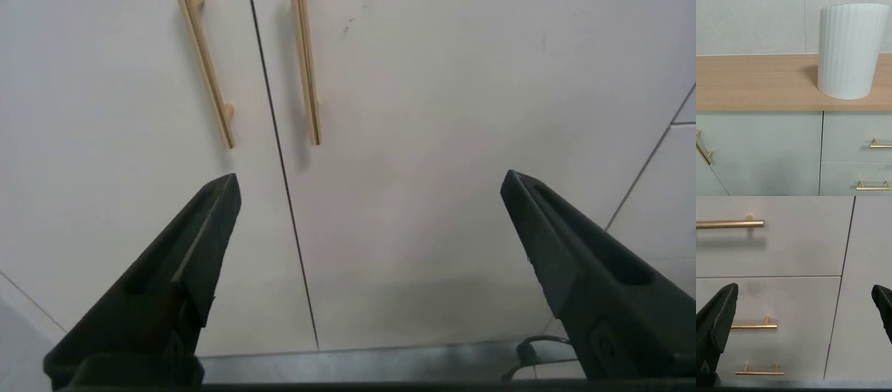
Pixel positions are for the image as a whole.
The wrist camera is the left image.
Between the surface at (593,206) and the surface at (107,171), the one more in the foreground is the surface at (107,171).
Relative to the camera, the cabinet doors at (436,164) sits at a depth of 14.4 in.
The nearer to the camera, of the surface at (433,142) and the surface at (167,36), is the surface at (167,36).
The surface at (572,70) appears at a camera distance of 11.9 in.
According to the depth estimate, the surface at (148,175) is 14.2 in from the camera.
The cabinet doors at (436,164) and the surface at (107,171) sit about 13.3 in from each other.
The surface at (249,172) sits 14.4 in from the camera.
